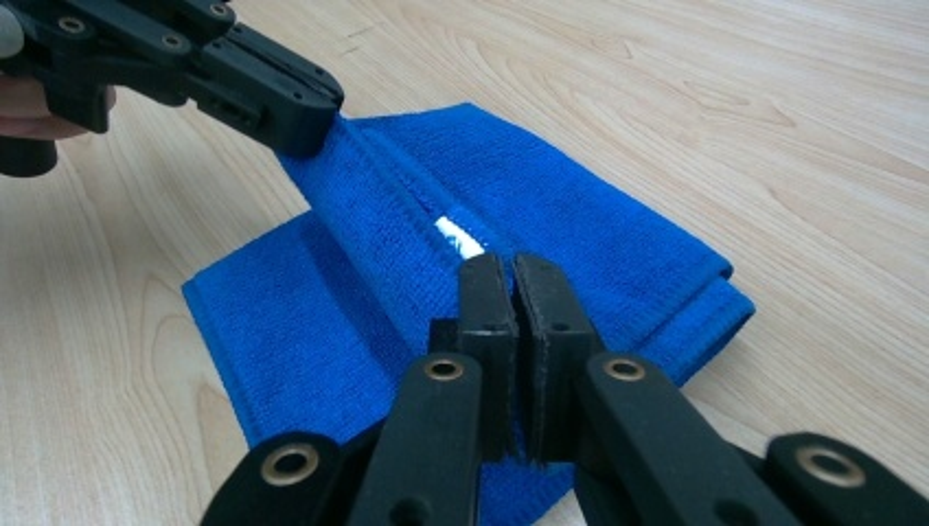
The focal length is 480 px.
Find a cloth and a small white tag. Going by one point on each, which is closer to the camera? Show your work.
Cloth: at (294, 323), depth ≈ 17.0 cm
Small white tag: at (469, 248), depth ≈ 11.2 cm
Depths: 11.2 < 17.0
Answer: small white tag
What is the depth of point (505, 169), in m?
0.197
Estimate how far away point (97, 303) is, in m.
0.208
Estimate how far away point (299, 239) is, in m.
0.194
